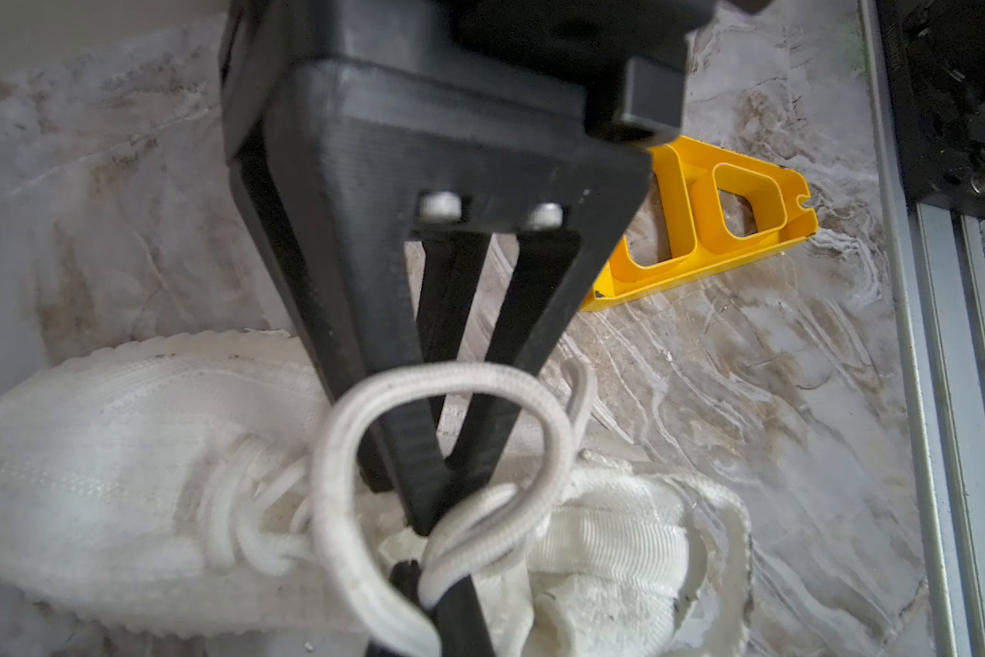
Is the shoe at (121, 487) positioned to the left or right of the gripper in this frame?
left
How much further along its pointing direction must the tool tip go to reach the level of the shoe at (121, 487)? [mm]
22 mm
